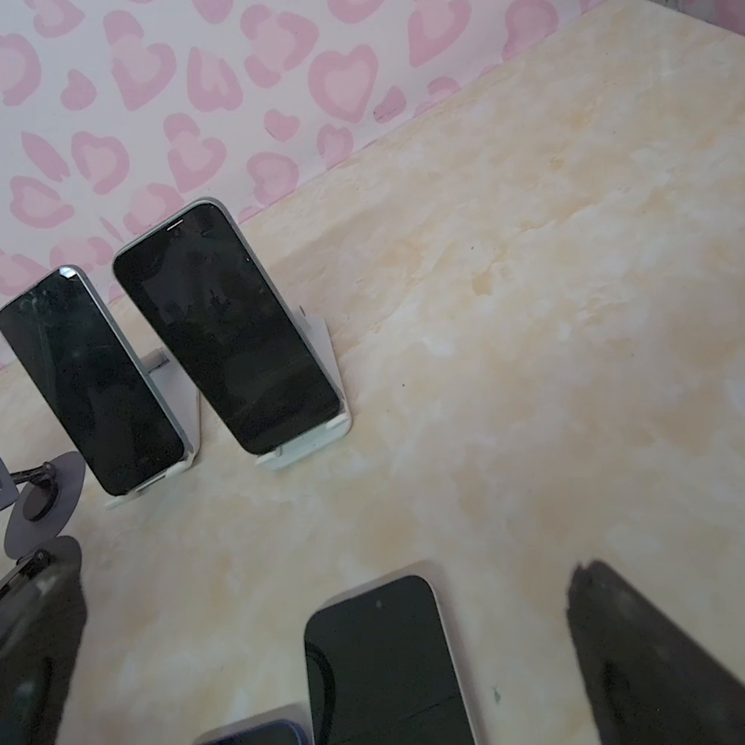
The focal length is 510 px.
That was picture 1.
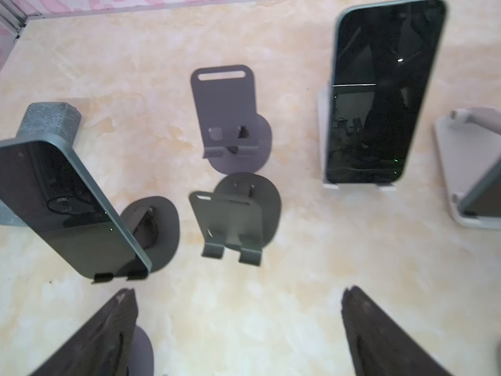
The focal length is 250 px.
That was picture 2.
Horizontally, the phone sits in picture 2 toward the right.
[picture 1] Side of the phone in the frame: left.
